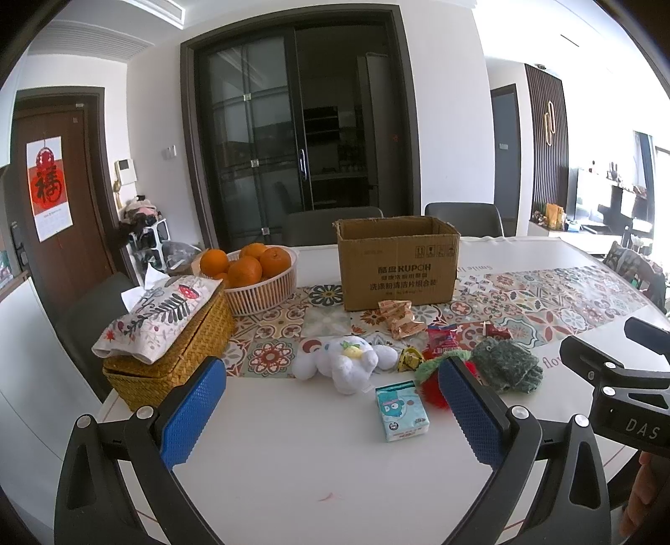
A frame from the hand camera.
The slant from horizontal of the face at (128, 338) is 37°.
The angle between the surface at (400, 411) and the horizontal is 1°.
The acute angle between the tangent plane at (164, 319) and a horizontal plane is 58°.
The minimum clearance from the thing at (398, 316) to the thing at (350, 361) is 0.057 m.
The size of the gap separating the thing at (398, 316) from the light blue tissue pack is 0.122 m.
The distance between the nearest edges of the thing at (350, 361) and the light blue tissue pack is 0.016 m.
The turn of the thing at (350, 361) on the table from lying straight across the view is 4°.
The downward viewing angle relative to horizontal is 26°.
